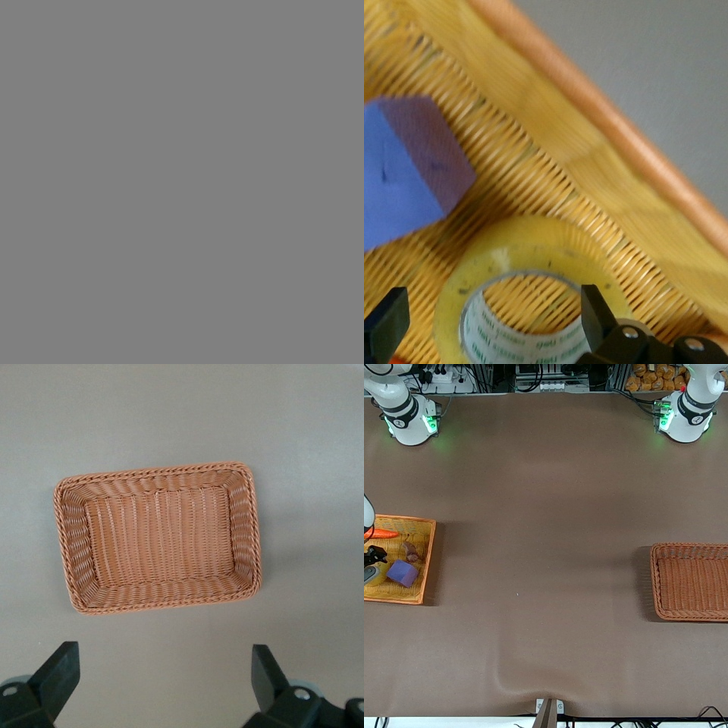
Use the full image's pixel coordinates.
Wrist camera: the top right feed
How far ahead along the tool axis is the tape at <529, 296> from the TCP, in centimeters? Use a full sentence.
Ignoring sideways offset, the tape at <529, 296> is ahead of the fingertips along the approach axis by 3.9 cm.
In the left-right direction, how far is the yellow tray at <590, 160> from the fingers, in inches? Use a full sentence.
The left-right offset of the yellow tray at <590, 160> with respect to the end effector is 1.9 in right.
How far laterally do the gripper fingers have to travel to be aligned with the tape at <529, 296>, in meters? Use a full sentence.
To be in line with the tape at <529, 296>, the fingertips should slide 0.021 m right.
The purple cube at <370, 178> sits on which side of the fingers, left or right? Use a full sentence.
To center on the purple cube at <370, 178>, the arm must translate left.
